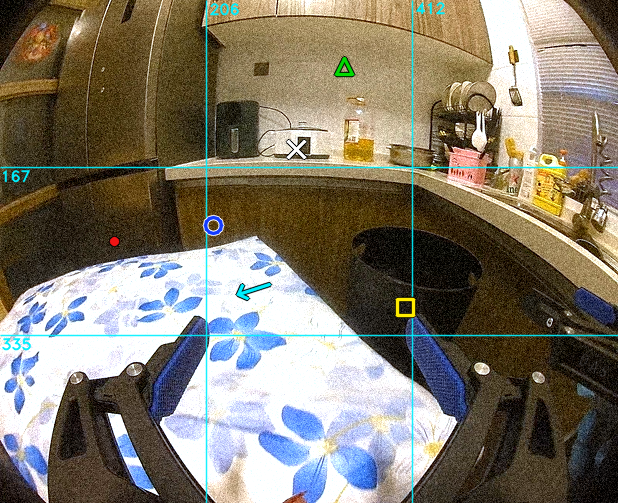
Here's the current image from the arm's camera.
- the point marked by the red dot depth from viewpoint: 31 inches.
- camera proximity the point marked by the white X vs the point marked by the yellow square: The point marked by the yellow square.
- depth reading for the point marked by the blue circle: 36 inches.
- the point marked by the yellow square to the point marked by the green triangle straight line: 56 inches.
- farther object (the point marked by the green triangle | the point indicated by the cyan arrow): The point marked by the green triangle.
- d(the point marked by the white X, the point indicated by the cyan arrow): 33 inches.
